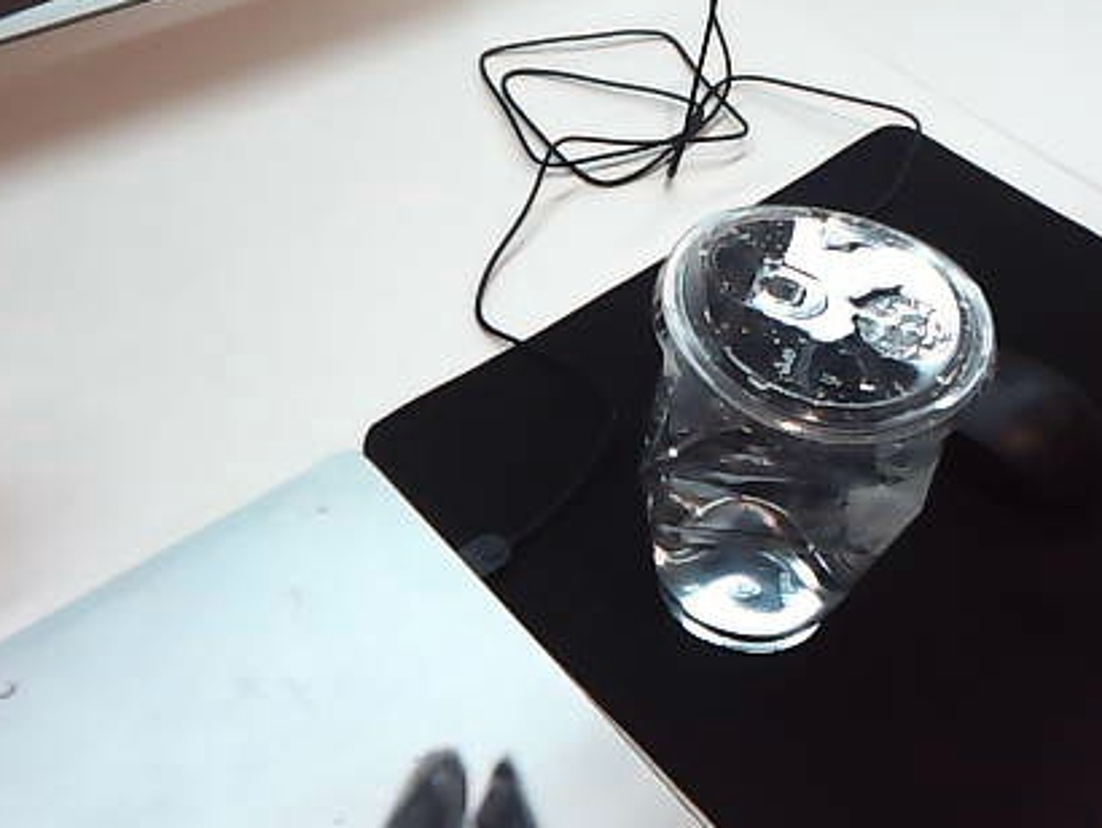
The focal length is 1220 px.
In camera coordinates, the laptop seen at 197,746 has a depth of 14.8 in.
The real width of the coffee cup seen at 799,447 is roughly 3.4 in.
